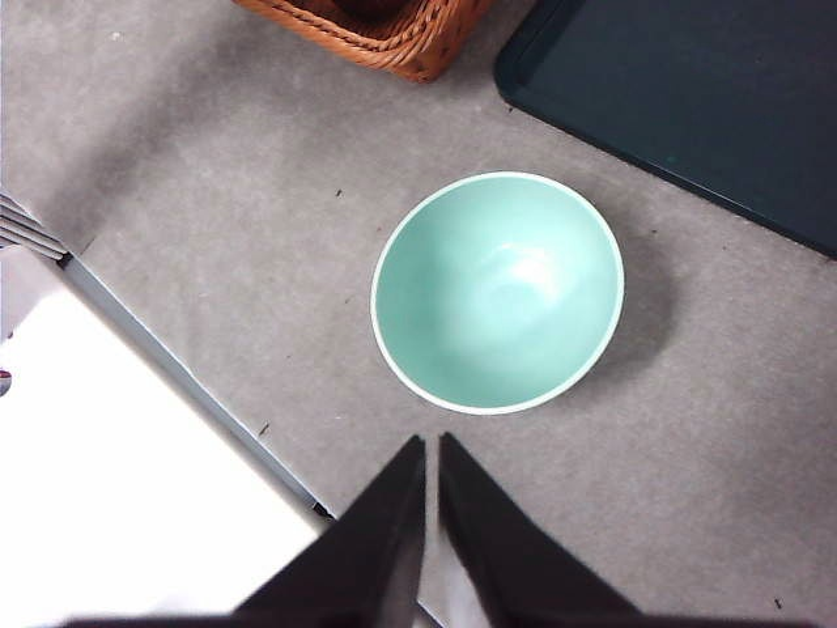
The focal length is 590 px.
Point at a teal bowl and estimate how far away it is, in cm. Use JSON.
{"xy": [497, 291], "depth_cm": 33.2}
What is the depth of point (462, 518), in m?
0.087
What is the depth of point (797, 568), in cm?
25.2
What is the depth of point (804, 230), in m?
0.286
